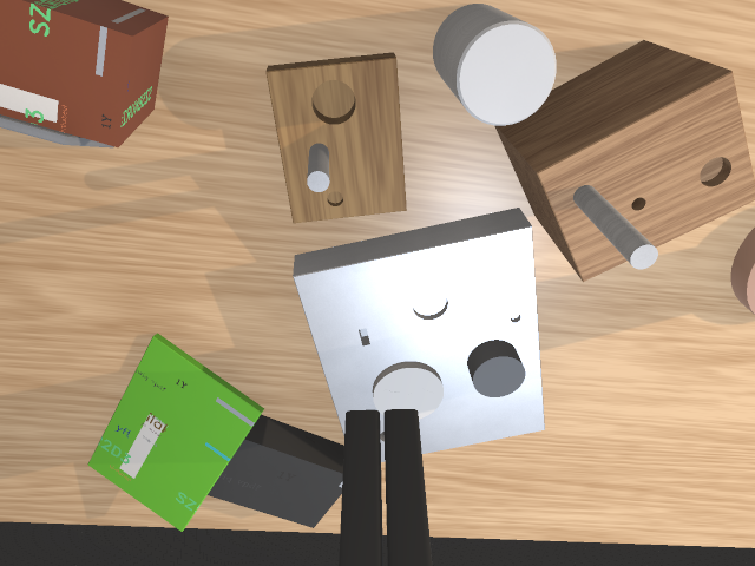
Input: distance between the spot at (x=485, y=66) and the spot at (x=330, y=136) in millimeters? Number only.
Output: 92
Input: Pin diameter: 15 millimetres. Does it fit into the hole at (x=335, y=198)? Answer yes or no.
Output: No.
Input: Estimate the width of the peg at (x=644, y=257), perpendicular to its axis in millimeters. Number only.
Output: 10
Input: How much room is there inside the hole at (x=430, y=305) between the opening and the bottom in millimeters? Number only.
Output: 5
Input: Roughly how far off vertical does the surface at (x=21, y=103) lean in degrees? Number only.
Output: 90
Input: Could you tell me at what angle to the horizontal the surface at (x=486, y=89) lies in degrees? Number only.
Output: 0
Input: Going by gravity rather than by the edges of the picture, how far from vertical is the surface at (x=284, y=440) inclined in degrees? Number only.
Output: 0
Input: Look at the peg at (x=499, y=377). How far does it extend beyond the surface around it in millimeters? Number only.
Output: 17
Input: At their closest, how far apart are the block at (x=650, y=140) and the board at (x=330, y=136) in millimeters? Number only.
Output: 51
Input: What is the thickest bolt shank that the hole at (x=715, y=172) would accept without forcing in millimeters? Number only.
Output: 14
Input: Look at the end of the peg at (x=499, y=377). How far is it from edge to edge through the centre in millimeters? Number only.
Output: 32
